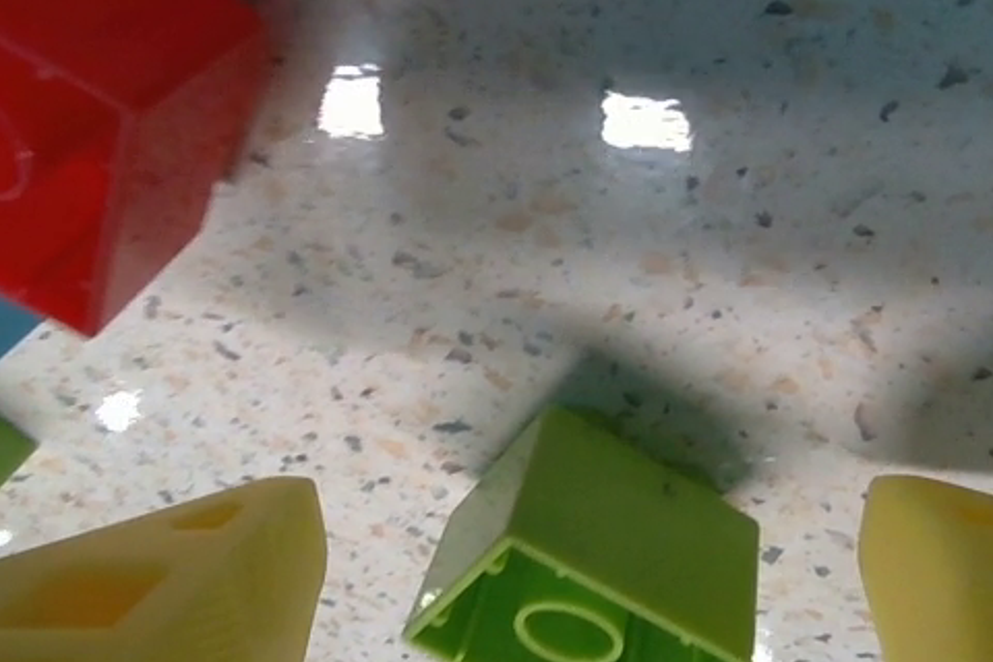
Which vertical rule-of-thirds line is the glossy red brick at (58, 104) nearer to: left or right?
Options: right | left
left
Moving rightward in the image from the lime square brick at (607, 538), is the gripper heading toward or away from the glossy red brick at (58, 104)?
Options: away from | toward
away from
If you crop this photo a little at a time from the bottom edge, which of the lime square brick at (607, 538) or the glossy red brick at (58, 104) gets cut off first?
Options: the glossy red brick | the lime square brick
the lime square brick
